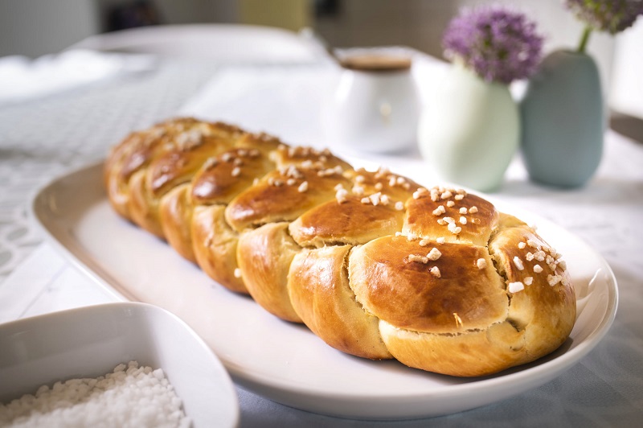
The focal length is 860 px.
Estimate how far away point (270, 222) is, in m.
0.544
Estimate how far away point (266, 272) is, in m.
0.525
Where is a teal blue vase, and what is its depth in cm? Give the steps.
Pixel: (563, 120)
Edge pixels: (559, 186), (568, 51)
Apparent size = sqrt((568 - 559)^2 + (186 - 51)^2) = 135 px
True size ≈ 10.8 cm
Distance = focal length * true size / apparent size = 860 * 10.8 / 135 = 68.8 cm
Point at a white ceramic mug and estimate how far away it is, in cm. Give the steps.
Pixel: (374, 105)
Edge pixels: (356, 150), (392, 57)
Apparent size = sqrt((392 - 356)^2 + (150 - 57)^2) = 100 px
True size ≈ 9.1 cm
Distance = focal length * true size / apparent size = 860 * 9.1 / 100 = 78.3 cm
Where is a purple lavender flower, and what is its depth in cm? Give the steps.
Pixel: (494, 43)
Edge pixels: (444, 31), (540, 55)
Apparent size = sqrt((540 - 444)^2 + (55 - 31)^2) = 99 px
True size ≈ 7.6 cm
Distance = focal length * true size / apparent size = 860 * 7.6 / 99 = 66.0 cm
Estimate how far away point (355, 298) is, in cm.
49.1
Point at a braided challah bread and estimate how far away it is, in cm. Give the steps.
Pixel: (349, 247)
Edge pixels: (108, 160), (571, 327)
Apparent size = sqrt((571 - 108)^2 + (327 - 160)^2) = 492 px
True size ≈ 29.0 cm
Distance = focal length * true size / apparent size = 860 * 29.0 / 492 = 50.7 cm
